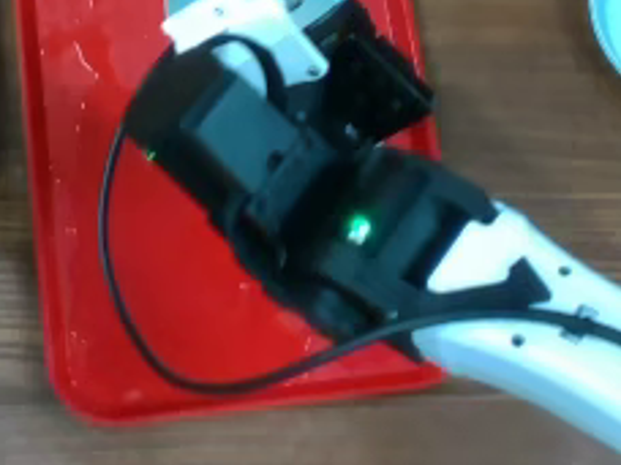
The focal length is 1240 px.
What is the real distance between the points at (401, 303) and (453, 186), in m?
0.06
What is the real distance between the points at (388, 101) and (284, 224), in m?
0.13
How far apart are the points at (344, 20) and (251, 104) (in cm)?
12.2
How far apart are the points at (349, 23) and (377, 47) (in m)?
0.02
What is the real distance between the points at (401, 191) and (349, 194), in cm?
2.4
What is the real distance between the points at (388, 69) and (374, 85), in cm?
1.4
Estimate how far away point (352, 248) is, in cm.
51.9
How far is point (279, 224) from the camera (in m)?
0.56
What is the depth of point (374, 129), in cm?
64.8
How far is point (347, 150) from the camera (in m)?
0.62
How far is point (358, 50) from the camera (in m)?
0.64
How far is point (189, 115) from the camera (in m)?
0.54
